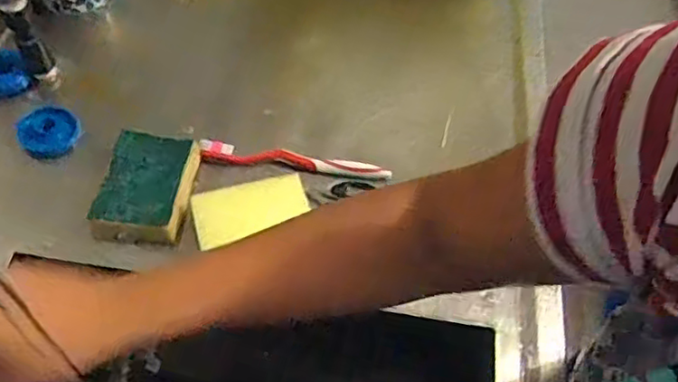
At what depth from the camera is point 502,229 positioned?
0.37 meters

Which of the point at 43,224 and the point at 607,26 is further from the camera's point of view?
the point at 607,26

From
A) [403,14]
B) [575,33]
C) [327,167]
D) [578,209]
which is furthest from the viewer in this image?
[575,33]

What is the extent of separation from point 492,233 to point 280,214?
0.24 metres

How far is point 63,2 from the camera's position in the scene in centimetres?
69.2

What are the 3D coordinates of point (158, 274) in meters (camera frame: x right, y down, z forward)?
(-0.118, 0.055, 0.412)

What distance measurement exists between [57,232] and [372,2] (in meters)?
0.45

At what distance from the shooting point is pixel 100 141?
65.0 cm

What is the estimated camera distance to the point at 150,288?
40.5 cm

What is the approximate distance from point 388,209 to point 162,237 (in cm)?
24.4

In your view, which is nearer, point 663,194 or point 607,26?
point 663,194

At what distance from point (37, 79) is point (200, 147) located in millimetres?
199

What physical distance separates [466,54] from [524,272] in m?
0.45

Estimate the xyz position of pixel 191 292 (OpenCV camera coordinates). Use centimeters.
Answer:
(-9.4, 6.5, 40.0)

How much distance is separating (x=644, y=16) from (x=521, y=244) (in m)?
1.72

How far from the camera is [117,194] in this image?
558mm

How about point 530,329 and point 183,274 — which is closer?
point 183,274

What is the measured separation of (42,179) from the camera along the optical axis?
0.61m

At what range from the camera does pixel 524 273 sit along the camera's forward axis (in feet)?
1.23

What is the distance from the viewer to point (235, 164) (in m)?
0.61

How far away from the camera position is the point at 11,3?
0.57m

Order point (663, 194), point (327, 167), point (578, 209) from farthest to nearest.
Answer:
point (327, 167)
point (578, 209)
point (663, 194)

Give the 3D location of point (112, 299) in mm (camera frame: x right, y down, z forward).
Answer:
(-143, 68, 399)
